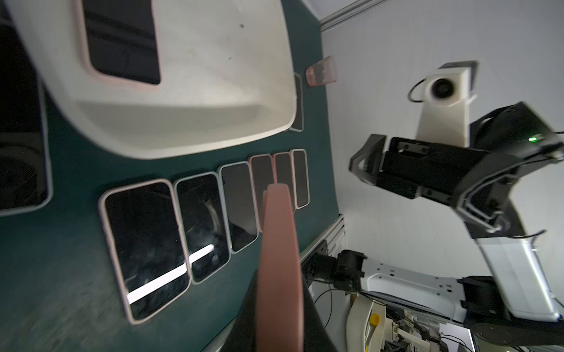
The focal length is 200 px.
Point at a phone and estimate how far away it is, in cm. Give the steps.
Location: (138, 208)
Edge pixels: (132, 184), (161, 309)
Size in pixels = sqrt((161 - 132)^2 + (309 - 184)^2) = 128 px
Actual size: about 15.6 cm
Depth = focal length * actual size / size in pixels = 200 * 15.6 / 128 = 24.4 cm
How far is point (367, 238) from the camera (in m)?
0.790
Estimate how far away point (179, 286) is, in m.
0.275
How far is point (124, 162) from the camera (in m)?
0.232
